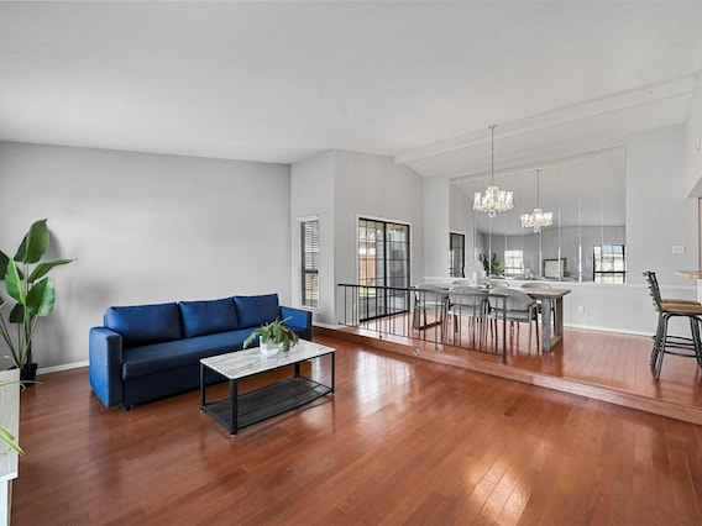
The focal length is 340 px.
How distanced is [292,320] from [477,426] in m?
2.71

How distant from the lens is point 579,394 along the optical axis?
10.9 ft

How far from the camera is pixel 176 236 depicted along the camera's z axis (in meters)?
5.12

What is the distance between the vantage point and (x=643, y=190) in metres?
5.12

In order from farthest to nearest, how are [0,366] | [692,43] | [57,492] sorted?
[0,366] → [692,43] → [57,492]

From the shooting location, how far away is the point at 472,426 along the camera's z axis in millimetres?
2742

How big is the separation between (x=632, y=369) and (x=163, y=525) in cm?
443

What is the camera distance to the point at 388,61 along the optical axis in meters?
3.10

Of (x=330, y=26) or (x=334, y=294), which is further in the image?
(x=334, y=294)

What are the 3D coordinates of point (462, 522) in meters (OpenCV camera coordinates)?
(0.58, 1.35, 1.76)

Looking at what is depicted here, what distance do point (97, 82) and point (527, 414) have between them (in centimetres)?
483

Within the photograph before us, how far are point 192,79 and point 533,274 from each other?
621cm

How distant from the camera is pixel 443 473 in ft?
7.05

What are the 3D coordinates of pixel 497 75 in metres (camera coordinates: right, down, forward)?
(1.48, -1.89, 3.45)

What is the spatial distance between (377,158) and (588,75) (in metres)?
3.44

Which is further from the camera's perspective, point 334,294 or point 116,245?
point 334,294

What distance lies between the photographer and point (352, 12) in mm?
2446

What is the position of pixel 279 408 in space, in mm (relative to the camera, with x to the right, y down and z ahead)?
(-633, 1288, 2996)

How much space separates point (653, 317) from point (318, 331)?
16.7 feet

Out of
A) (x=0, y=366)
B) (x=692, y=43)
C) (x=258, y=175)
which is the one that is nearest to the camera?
(x=692, y=43)

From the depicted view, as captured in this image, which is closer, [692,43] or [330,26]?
[330,26]

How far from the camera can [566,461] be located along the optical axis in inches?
89.6

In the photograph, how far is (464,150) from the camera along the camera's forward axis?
5872 millimetres
